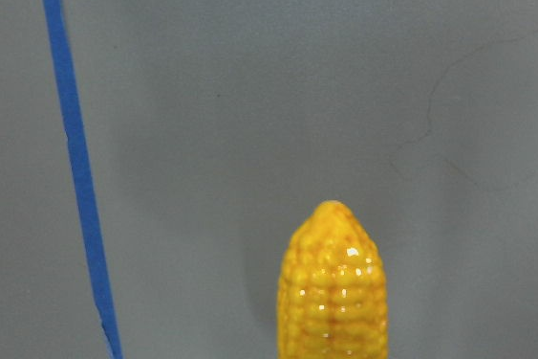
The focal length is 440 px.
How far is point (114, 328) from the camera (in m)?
0.233
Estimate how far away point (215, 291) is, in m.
0.227
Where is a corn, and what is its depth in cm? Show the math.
Location: (331, 296)
Edges: (278, 295), (385, 295)
Apparent span = 385 − 278 = 107 px
Real span ≈ 3.5 cm
Distance from the camera = focal length × real span ÷ apparent span = 440 × 3.5 ÷ 107 = 14.4 cm
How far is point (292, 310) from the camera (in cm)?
14.0
